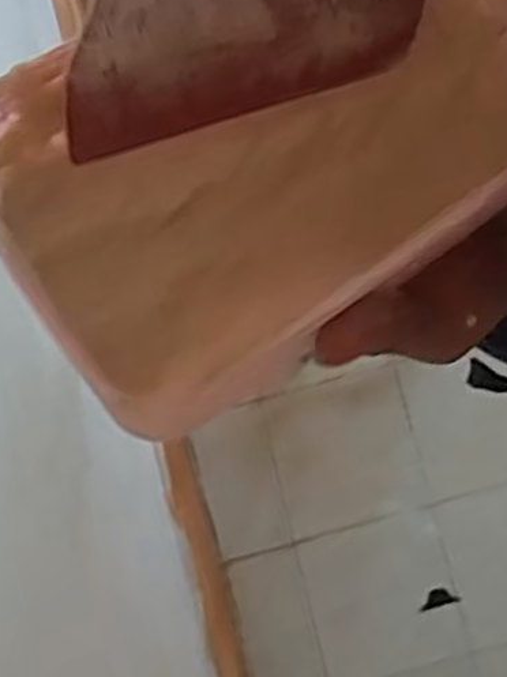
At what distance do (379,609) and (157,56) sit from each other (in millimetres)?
1841

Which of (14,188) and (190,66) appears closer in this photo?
(190,66)

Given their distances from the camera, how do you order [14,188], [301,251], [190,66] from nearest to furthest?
[190,66]
[14,188]
[301,251]

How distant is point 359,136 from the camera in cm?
32.5

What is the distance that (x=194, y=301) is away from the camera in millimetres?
311

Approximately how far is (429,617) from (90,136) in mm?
1848

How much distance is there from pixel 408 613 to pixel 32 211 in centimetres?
181.1

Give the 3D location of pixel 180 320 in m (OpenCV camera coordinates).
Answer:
(-0.024, -0.007, 0.309)

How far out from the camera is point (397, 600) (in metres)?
1.973

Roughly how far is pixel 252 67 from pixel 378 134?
6.6cm

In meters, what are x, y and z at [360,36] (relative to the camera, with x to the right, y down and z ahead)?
(0.035, -0.100, 0.293)

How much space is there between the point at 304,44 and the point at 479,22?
0.070 meters

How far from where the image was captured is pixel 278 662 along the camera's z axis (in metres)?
1.934

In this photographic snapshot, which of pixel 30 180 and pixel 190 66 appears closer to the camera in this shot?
pixel 190 66

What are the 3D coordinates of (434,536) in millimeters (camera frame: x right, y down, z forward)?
(372, 392, 2002)

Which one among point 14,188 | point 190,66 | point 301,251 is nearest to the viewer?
point 190,66

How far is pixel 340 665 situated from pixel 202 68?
1.832 m

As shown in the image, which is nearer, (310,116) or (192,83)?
(192,83)

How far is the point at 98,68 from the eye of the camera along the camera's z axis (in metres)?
0.248

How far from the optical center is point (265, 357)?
0.316 metres

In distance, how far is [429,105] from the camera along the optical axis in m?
0.325

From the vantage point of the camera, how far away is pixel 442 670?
6.379 ft

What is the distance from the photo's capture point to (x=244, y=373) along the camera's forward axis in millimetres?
313
